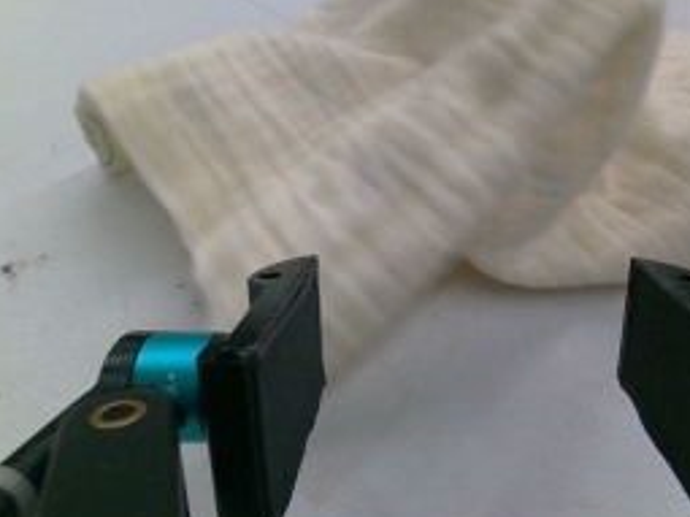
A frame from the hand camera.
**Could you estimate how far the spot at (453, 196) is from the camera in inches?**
6.4

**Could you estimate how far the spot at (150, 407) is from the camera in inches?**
2.8

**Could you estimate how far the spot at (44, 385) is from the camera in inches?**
6.6

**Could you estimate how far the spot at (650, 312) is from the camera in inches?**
3.5

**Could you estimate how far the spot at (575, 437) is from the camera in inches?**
6.2

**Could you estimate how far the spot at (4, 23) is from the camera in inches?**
11.3

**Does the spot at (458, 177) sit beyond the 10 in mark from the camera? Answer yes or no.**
No

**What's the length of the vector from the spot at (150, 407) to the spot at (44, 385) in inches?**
4.5

